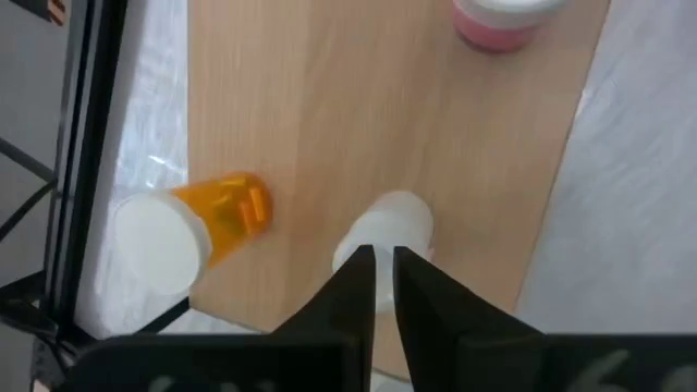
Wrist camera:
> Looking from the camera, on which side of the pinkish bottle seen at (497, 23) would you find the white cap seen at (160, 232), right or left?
Left.
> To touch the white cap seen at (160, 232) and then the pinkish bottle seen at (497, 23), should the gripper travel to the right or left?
Right.
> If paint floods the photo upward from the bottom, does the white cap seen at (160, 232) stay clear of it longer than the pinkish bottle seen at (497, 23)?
No.
